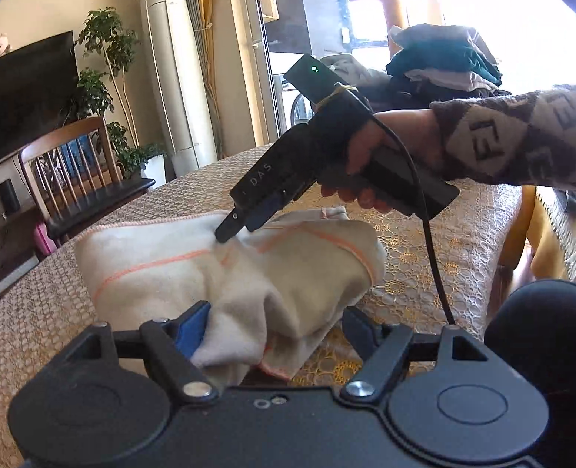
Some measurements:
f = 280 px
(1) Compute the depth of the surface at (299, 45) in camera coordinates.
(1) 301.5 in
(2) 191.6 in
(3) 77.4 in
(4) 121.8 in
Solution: (3)
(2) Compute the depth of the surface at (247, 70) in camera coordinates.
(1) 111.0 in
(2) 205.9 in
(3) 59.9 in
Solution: (3)
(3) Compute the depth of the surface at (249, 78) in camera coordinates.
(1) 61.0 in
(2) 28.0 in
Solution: (1)
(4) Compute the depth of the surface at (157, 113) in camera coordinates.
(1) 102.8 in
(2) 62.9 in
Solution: (2)
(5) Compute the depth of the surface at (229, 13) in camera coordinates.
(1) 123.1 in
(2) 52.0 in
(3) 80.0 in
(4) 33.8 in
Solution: (2)
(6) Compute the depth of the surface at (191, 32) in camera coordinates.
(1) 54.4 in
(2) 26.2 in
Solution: (1)
